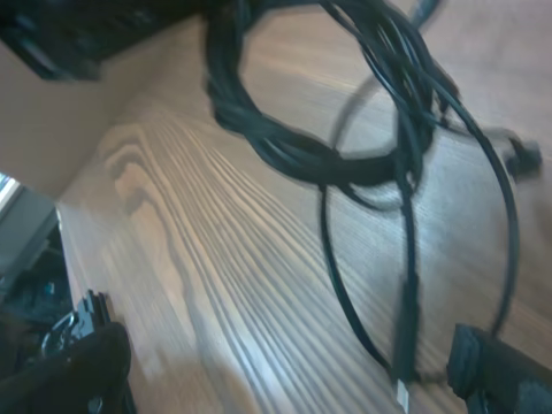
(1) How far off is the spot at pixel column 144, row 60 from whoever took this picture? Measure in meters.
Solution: Roughly 0.753 m.
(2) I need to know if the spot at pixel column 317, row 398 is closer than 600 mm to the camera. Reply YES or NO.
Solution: YES.
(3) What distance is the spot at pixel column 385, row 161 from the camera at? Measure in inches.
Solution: Roughly 5.8 in.
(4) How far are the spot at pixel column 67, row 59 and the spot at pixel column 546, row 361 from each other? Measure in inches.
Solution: Roughly 10.0 in.
